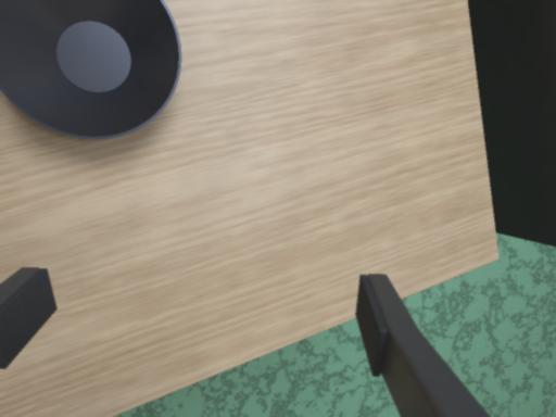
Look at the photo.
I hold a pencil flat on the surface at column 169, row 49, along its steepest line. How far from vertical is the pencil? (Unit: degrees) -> 49
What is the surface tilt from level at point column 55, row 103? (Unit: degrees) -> 40
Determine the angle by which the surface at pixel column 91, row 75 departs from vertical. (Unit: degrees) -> 90
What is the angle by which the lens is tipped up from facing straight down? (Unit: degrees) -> 19
